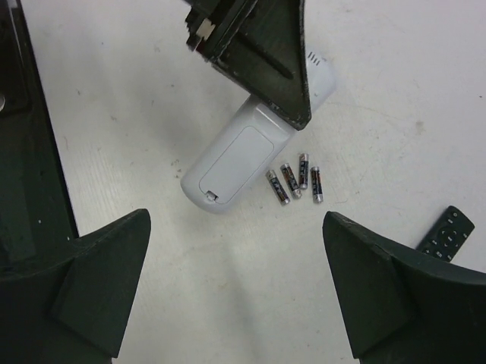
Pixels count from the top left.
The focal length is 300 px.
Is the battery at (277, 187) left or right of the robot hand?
right
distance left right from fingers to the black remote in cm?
About 24.0 cm right.
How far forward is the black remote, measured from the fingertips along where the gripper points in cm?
8.8 cm from the fingertips.
